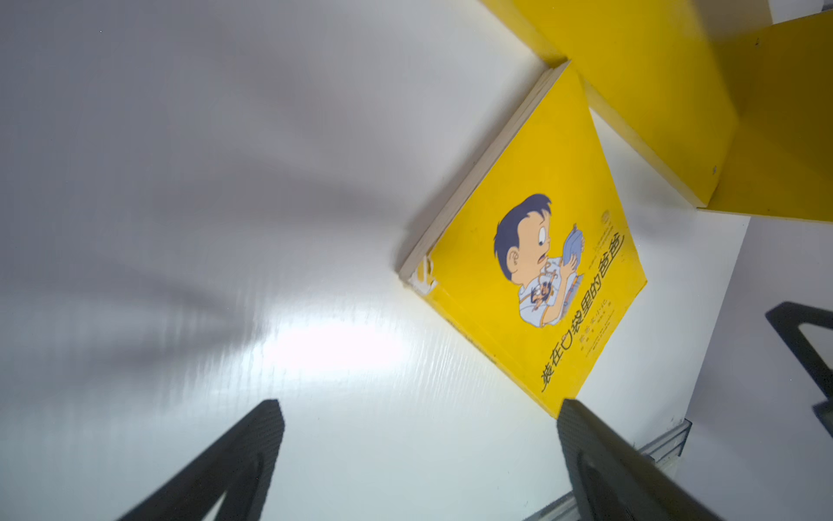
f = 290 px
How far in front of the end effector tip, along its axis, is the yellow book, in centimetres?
approx. 8.6 cm

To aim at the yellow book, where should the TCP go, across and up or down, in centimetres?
6.1 cm right, 0.5 cm up

